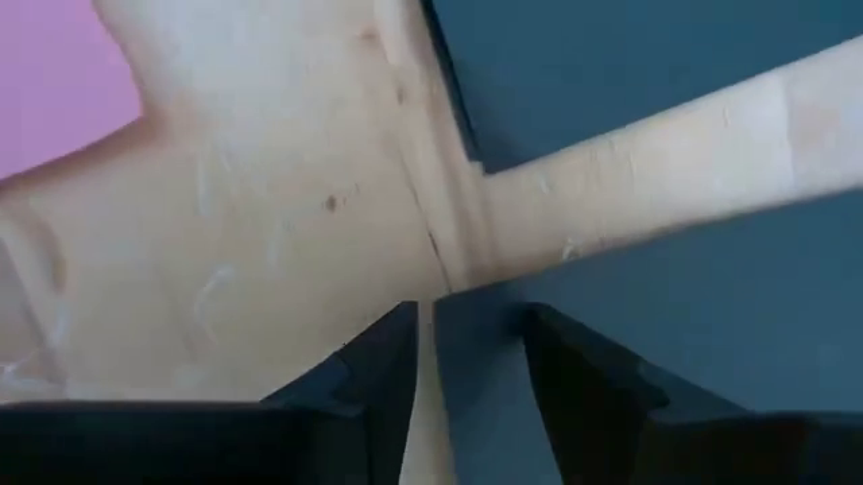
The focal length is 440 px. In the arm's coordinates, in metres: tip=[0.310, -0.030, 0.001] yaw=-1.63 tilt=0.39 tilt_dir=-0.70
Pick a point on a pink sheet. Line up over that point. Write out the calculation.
Pink sheet: pixel (70, 101)
Where the gripper would land: (466, 317)
Error right in the picture: about -0.086 m
Error up in the picture: about 0.049 m
Picture right, in the arm's axes = (cos(yaw), sin(yaw)) = (cos(-1.63), sin(-1.63)) = (-0.059, -0.998)
Picture up, in the arm's axes = (-sin(yaw), cos(yaw)) = (0.998, -0.059)
Move = error right * picture right + error up * picture up = -0.086 * (-0.059, -0.998) + 0.049 * (0.998, -0.059) = (0.054, 0.083) m
New position = tip + move = (0.310, -0.030) + (0.054, 0.083) = (0.364, 0.053) m
Length of the move = sqrt(0.054^2 + 0.083^2) = 0.099 m
Lined up before moving (within 0.02 m)? 0.099 >= 0.02, so no
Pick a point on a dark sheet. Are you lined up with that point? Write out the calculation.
Dark sheet: pixel (564, 68)
Where the gripper would land: (466, 317)
Error right in the picture: about 0.028 m
Error up in the picture: about 0.068 m
Picture right, in the arm's axes = (cos(yaw), sin(yaw)) = (cos(-1.63), sin(-1.63)) = (-0.059, -0.998)
Picture up, in the arm's axes = (-sin(yaw), cos(yaw)) = (0.998, -0.059)
Move = error right * picture right + error up * picture up = 0.028 * (-0.059, -0.998) + 0.068 * (0.998, -0.059) = (0.066, -0.032) m
New position = tip + move = (0.310, -0.030) + (0.066, -0.032) = (0.376, -0.062) m
Length of the move = sqrt(0.066^2 + (-0.032)^2) = 0.073 m
Lined up (within 0.02 m)? 0.073 >= 0.02, so no
